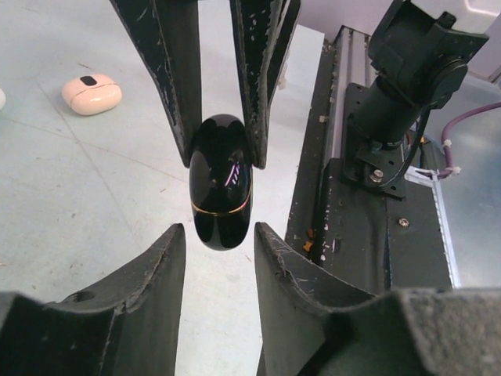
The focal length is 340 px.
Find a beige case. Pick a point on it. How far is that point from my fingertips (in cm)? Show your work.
Where the fingertips would meet: at (217, 228), depth ≈ 14.9 cm
Beige case: at (90, 99), depth ≈ 32.5 cm
Forward = object depth − fingertip depth = 32.5 − 14.9 = 17.6 cm
Right of the fingertips ≈ -12.6 cm
Down from the fingertips ≈ -10.4 cm
Distance = √(forward² + right² + down²) = √(17.6² + (-12.6)² + (-10.4)²) = 24.0 cm
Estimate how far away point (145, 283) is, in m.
0.083
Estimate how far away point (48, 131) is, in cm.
31.2
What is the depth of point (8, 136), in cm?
29.8
